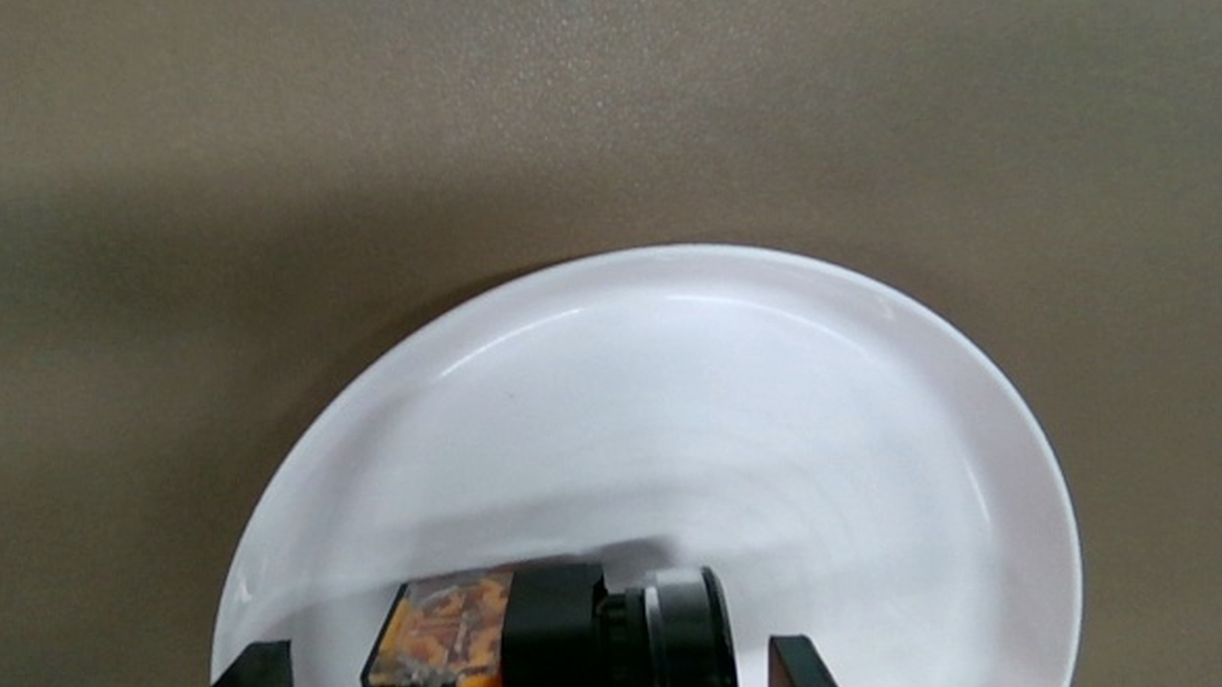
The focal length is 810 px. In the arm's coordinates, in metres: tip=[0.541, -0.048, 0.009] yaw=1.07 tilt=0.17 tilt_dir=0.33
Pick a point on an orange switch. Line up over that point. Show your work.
Orange switch: at (548, 679)
Where the gripper would land: (530, 652)
Gap right in the image ≈ 0.002 m
Gap up in the image ≈ 0.009 m (measured parallel to the ground, though from here the point appears below the landing spot)
Image right, in the arm's axes = (cos(yaw), sin(yaw)) = (cos(1.07), sin(1.07)) = (0.480, 0.877)
Image up, in the arm's axes = (-sin(yaw), cos(yaw)) = (-0.877, 0.480)
Move = gap right × image right + gap up × image up = 0.002 × (0.480, 0.877) + 0.009 × (-0.877, 0.480) = (-0.007, 0.006) m
Goal = tip + move = (0.541, -0.048) + (-0.007, 0.006) = (0.534, -0.042) m
Distance to move = √((-0.007)² + 0.006²) = 0.009 m
Already lined up (within 0.02 m)? 0.009 < 0.02, so yes
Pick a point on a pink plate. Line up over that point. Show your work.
Pink plate: at (892, 417)
Where the gripper would land: (530, 652)
Gap right in the image ≈ 0.081 m
Gap up in the image ≈ 0.042 m
Image right, in the arm's axes = (cos(yaw), sin(yaw)) = (cos(1.07), sin(1.07)) = (0.480, 0.877)
Image up, in the arm's axes = (-sin(yaw), cos(yaw)) = (-0.877, 0.480)
Move = gap right × image right + gap up × image up = 0.081 × (0.480, 0.877) + 0.042 × (-0.877, 0.480) = (0.002, 0.091) m
Goal = tip + move = (0.541, -0.048) + (0.002, 0.091) = (0.543, 0.043) m
Distance to move = √(0.002² + 0.091²) = 0.091 m
Already lined up (within 0.02 m)? 0.091 ≥ 0.02, so no
